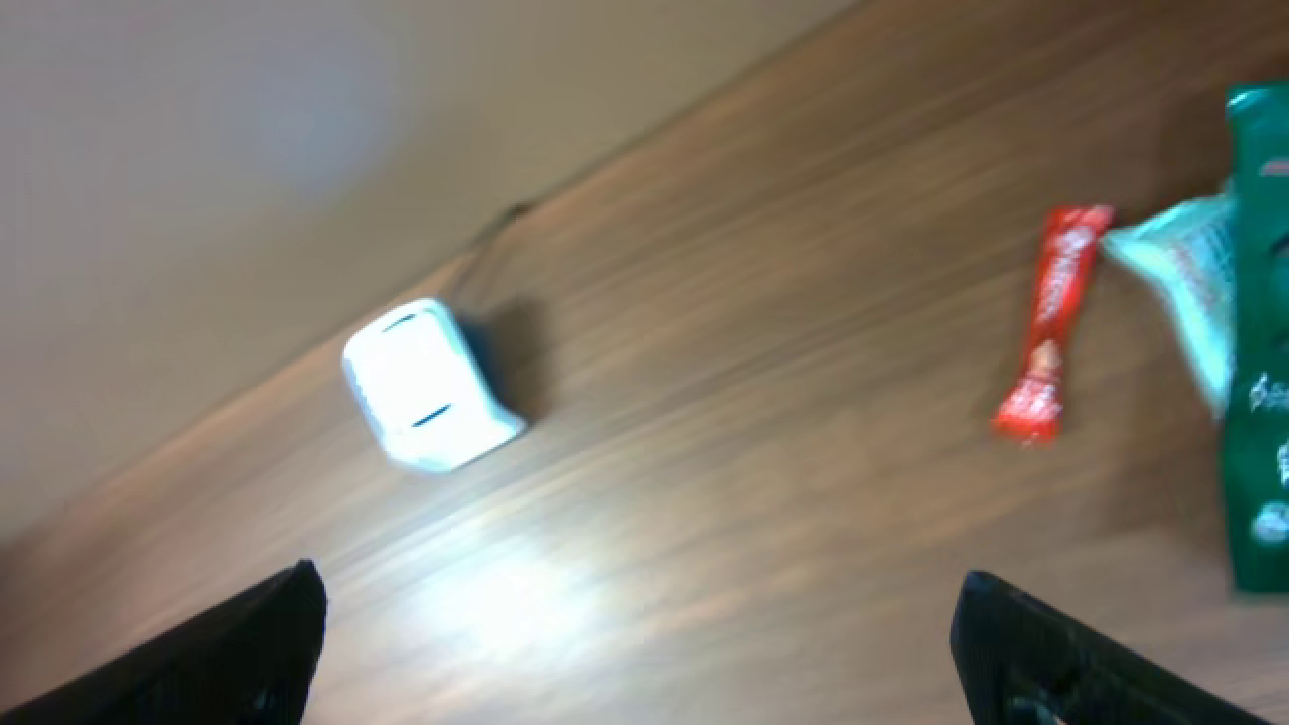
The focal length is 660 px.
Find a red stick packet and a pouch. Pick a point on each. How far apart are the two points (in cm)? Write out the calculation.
Red stick packet: at (1050, 319), depth ≈ 40.4 cm
Pouch: at (1257, 345), depth ≈ 34.7 cm
Difference across the image ≈ 7.7 cm
Depth difference = 40.4 - 34.7 = 5.7 cm
Total distance = √(difference across the image² + depth difference²) = √(7.7² + 5.7²) = 9.6 cm
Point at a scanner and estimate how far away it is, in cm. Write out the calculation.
Location: (430, 383)
Opposite edges: (376, 318), (470, 461)
Span in the image = √((470 - 376)² + (461 - 318)²) = 171 px
Actual span ≈ 14.1 cm
Distance = focal length × actual span / span in the image = 660 × 14.1 / 171 = 54.4 cm
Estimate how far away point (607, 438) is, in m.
0.526
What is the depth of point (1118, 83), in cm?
43.2
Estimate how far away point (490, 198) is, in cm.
57.3
